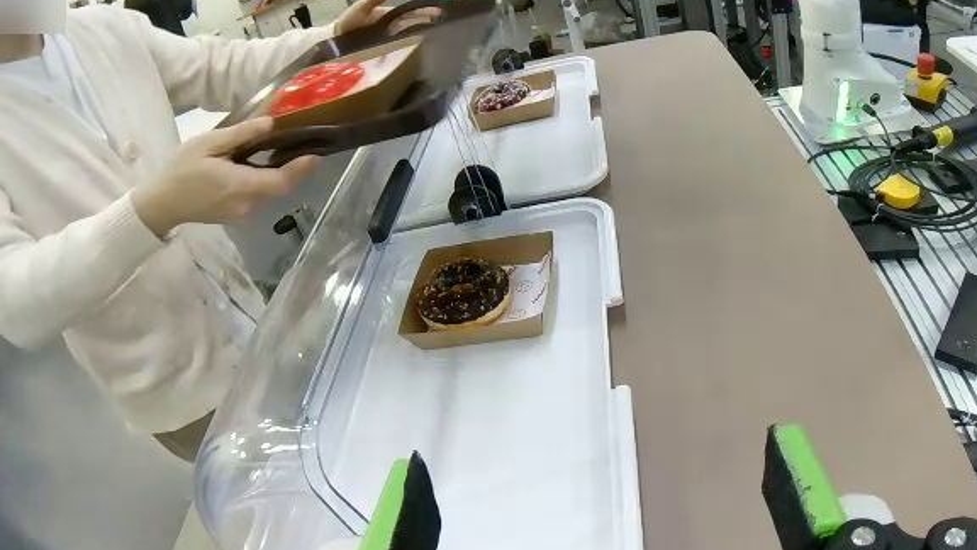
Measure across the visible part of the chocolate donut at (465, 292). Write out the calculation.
Real size ~ 9.0 cm
Edges: (420, 297), (510, 288)
Size in the image = sqrt((510 - 420)**2 + (297 - 288)**2) = 90 px
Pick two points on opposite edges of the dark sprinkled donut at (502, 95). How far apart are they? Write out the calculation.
Real size ~ 8.7 cm
Edges: (478, 101), (530, 88)
Size in the image = sqrt((530 - 478)**2 + (101 - 88)**2) = 54 px
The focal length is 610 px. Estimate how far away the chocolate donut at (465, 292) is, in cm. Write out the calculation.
Depth = focal length * real size / size in the image = 610 * 9.0 / 90 = 61.0 cm
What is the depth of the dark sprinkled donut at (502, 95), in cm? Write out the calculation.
Depth = focal length * real size / size in the image = 610 * 8.7 / 54 = 98.3 cm
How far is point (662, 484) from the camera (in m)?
0.416
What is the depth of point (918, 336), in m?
0.623
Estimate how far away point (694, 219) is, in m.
0.645
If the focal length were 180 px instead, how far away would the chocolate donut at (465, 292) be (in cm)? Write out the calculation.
Depth = focal length * real size / size in the image = 180 * 9.0 / 90 = 18.0 cm
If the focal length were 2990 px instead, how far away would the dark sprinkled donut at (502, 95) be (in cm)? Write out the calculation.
Depth = focal length * real size / size in the image = 2990 * 8.7 / 54 = 481.7 cm
